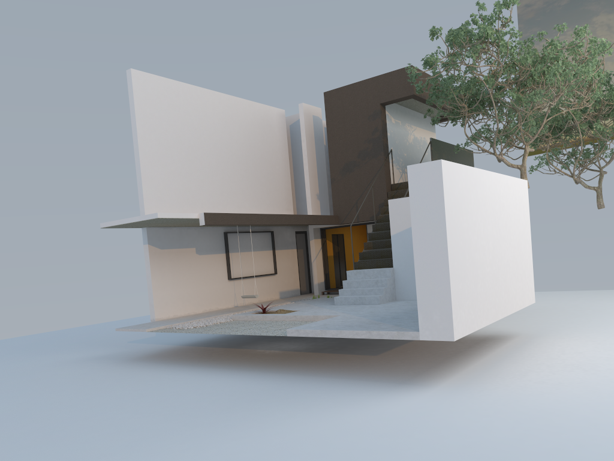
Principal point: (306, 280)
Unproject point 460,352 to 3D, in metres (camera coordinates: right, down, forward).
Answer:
(2.70, 1.26, 9.33)

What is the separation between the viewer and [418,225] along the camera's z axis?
278 inches

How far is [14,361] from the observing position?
12658 mm

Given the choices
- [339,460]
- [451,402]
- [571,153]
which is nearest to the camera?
[339,460]

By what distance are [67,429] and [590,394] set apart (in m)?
6.38

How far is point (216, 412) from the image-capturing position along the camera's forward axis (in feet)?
22.4

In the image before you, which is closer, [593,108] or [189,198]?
[189,198]

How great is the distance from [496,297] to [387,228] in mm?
5125

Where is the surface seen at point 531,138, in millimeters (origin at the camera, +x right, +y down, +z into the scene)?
(5079, -3214, 11974)

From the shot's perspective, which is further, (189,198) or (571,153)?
(571,153)

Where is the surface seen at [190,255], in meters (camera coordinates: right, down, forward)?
(-2.91, -0.63, 13.23)

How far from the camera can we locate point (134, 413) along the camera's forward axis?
7.09 metres

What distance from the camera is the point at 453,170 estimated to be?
7123 mm

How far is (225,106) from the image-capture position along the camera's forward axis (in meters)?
14.4

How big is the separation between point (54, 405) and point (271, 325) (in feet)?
13.1

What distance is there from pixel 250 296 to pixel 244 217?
1924 millimetres

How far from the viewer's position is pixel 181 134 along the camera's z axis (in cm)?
1317

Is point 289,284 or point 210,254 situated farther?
point 289,284

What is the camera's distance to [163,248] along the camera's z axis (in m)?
12.6

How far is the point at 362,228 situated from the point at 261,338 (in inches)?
278

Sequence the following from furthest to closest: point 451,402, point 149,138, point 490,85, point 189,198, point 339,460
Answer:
point 189,198
point 149,138
point 490,85
point 451,402
point 339,460

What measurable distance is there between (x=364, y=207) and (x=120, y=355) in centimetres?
735

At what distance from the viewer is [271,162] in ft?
52.1
